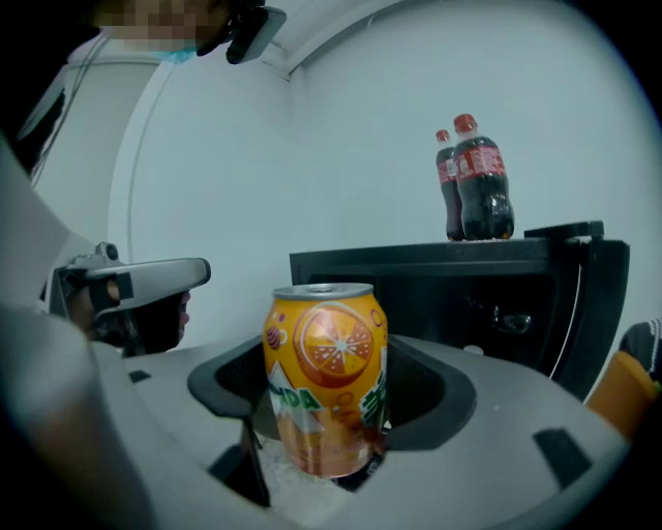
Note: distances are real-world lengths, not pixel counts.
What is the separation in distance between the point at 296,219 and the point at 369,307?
3.295 feet

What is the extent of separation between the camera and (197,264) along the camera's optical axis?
104 millimetres

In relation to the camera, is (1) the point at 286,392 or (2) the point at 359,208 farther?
(2) the point at 359,208

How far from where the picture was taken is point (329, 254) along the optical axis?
0.652 ft

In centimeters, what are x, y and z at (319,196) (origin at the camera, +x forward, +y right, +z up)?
(95.2, -6.6, 40.3)

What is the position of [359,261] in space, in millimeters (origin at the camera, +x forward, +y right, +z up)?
(177, 35, -3)

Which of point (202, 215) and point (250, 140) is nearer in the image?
point (202, 215)

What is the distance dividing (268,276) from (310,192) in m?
0.614

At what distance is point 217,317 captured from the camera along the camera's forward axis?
643mm

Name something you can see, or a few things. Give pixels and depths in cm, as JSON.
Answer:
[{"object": "can", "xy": [324, 378], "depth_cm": 5.1}]

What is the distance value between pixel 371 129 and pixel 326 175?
369mm

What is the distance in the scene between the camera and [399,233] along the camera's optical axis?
26.20 inches

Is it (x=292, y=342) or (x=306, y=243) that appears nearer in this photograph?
(x=292, y=342)

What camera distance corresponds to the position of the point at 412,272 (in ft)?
0.472

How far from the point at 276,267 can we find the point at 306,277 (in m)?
0.724

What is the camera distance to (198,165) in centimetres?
56.6

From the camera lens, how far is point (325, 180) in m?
0.901

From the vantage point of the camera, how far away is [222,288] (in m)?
0.674
